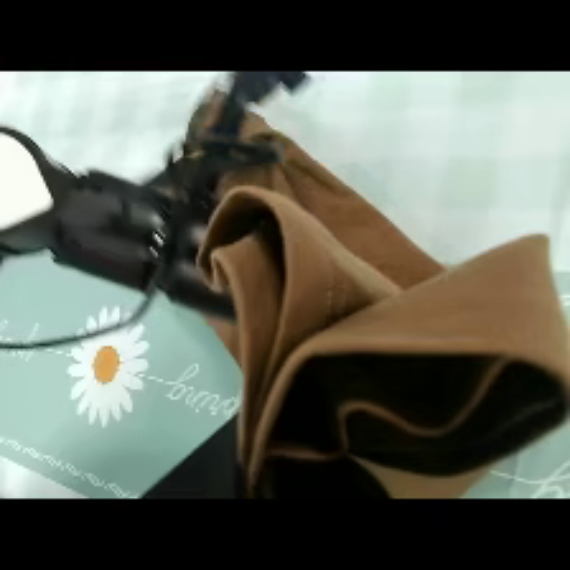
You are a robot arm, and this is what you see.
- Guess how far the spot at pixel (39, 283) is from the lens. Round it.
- 0.69 m.
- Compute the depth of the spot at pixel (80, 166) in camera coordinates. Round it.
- 0.68 m.
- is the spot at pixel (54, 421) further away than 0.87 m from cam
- No.
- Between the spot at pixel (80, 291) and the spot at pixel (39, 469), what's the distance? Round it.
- 0.20 m.
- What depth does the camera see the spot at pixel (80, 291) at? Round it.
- 0.65 m.
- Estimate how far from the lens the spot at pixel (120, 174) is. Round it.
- 0.64 m.
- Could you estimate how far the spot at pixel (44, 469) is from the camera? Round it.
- 0.64 m.
